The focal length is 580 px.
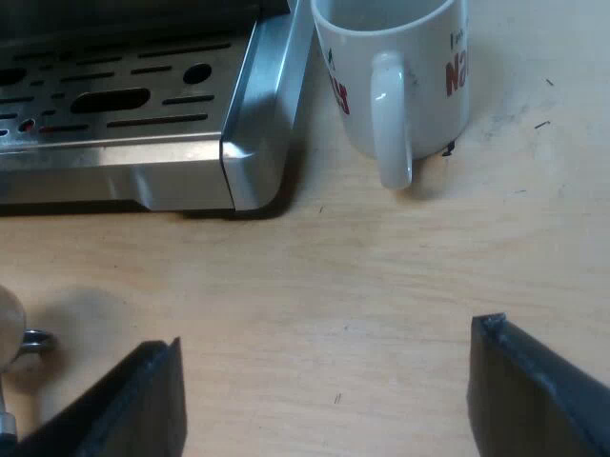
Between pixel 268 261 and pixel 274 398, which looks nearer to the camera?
pixel 274 398

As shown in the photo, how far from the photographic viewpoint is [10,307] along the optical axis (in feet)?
0.957

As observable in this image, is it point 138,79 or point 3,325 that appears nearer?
point 3,325

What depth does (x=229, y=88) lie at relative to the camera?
0.350 m

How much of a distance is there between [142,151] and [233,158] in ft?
0.188

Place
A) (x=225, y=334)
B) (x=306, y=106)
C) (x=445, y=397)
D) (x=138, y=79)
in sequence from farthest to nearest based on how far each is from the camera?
(x=306, y=106)
(x=138, y=79)
(x=225, y=334)
(x=445, y=397)

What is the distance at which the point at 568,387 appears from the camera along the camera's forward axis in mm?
84

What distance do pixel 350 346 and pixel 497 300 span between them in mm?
78

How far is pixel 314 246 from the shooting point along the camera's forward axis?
342 millimetres

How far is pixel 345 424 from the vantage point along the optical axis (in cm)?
27.8

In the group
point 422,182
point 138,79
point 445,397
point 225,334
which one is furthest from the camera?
point 138,79

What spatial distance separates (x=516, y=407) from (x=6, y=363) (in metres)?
0.282

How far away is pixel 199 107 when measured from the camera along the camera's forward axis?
346mm

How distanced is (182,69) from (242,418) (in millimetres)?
218

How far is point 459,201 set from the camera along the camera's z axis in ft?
1.103

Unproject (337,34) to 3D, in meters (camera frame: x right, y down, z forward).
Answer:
(0.012, -0.104, 0.297)

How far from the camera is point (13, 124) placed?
0.381 m

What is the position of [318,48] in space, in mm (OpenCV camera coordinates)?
(4, -146, 445)

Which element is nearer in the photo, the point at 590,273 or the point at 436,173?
the point at 590,273

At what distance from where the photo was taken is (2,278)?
1.262 feet

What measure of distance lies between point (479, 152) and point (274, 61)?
0.453 feet

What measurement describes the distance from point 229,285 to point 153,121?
10.9cm

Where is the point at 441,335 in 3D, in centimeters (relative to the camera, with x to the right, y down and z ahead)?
(6.4, 4.8, 29.2)
